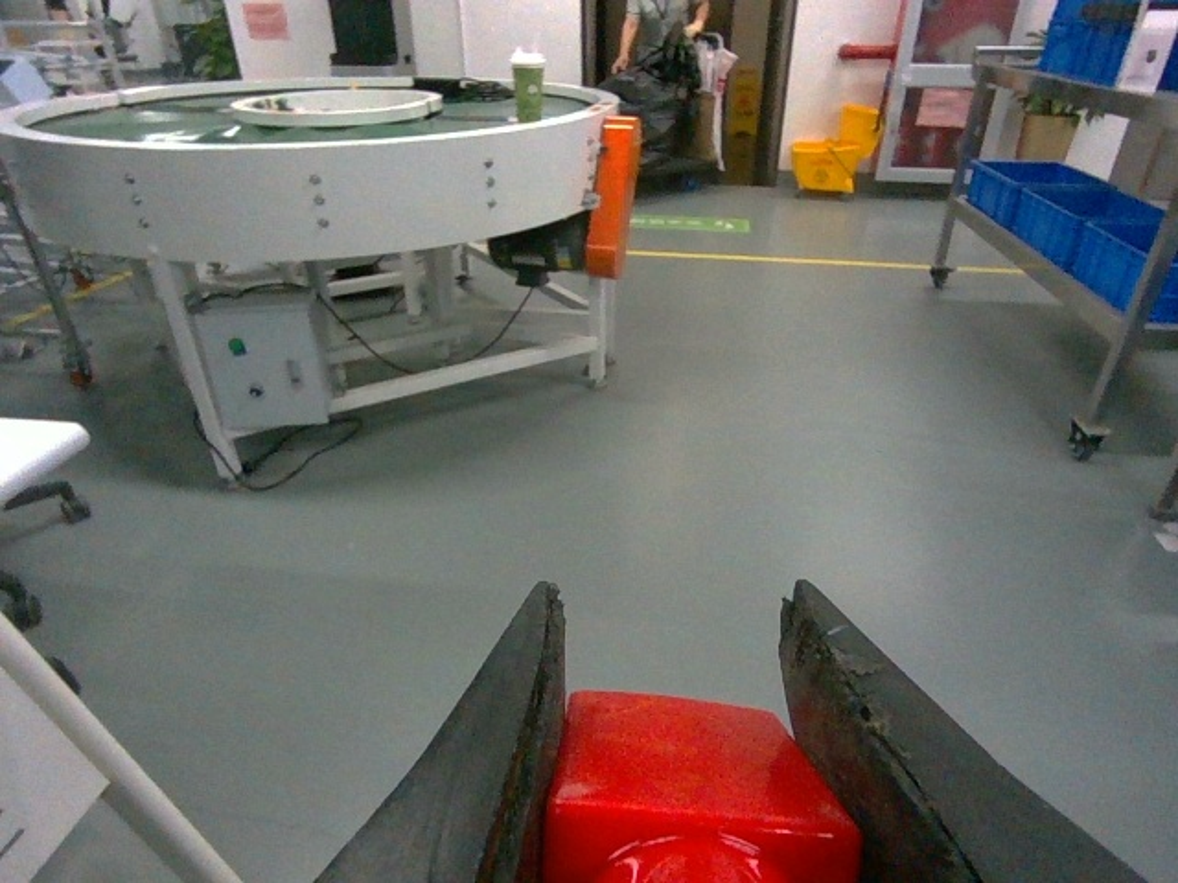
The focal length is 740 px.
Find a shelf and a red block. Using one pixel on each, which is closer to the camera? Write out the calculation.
Shelf: at (1114, 319), depth ≈ 194.5 cm
Red block: at (689, 780), depth ≈ 7.8 cm
Comparison: 7.8 < 194.5
Closer to the camera: red block
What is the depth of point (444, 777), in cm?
6.6
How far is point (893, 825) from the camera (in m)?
0.07
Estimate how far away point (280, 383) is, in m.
1.83
